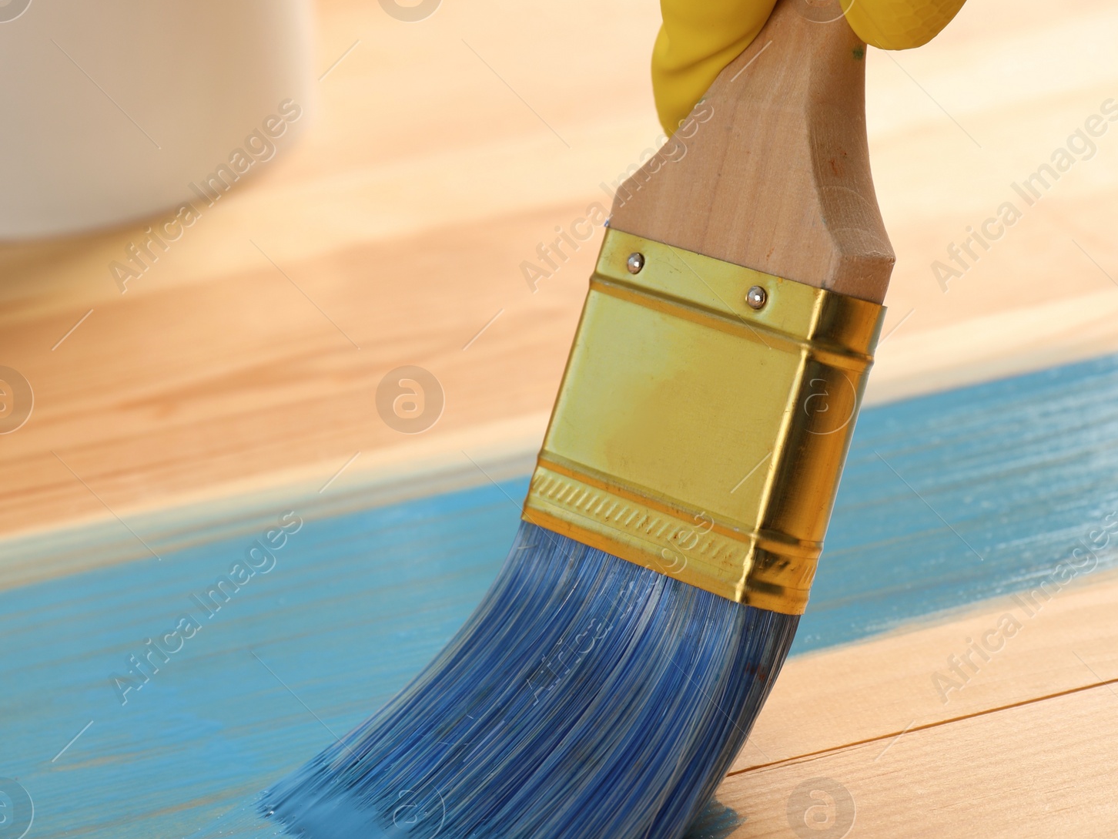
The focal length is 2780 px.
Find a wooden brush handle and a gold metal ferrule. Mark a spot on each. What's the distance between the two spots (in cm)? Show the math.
Wooden brush handle: at (784, 106), depth ≈ 43.0 cm
Gold metal ferrule: at (704, 422), depth ≈ 41.7 cm
Gap in the image plane ≈ 4.9 cm
Depth gap = 43.0 - 41.7 = 1.3 cm
Straight-line distance = √(gap in the image plane² + depth gap²) = √(4.9² + 1.3²) = 5.1 cm
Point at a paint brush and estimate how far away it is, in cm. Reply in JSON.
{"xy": [651, 498], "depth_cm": 42.1}
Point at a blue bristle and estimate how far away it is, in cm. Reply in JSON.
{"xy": [543, 747], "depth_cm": 42.5}
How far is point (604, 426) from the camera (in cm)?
42.6
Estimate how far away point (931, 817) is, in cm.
44.2
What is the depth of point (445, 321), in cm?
56.3
